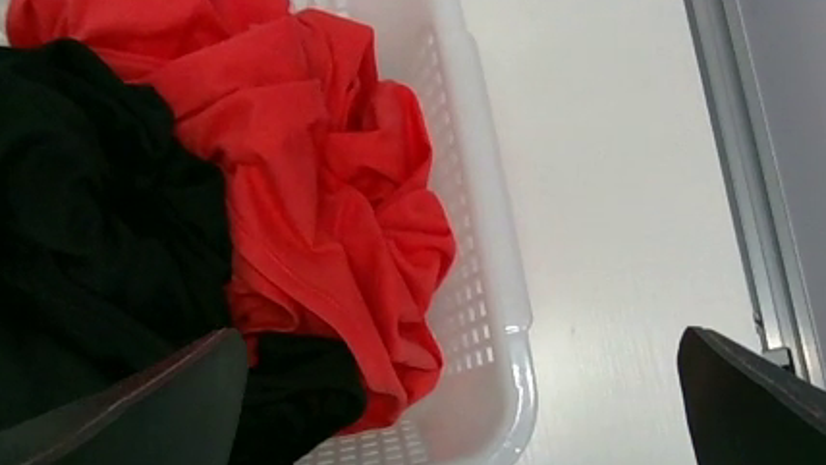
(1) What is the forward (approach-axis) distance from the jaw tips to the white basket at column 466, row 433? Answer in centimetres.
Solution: About 7.2 centimetres, forward only.
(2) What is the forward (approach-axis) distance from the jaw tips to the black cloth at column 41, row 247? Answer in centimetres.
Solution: About 9.8 centimetres, forward only.
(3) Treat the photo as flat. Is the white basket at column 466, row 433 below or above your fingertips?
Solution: In the photo, the white basket at column 466, row 433 is below the fingertips.
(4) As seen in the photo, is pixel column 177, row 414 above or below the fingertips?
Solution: In the photo, pixel column 177, row 414 is below the fingertips.
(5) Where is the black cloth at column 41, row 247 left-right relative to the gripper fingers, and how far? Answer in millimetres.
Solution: Something like 156 millimetres to the left.
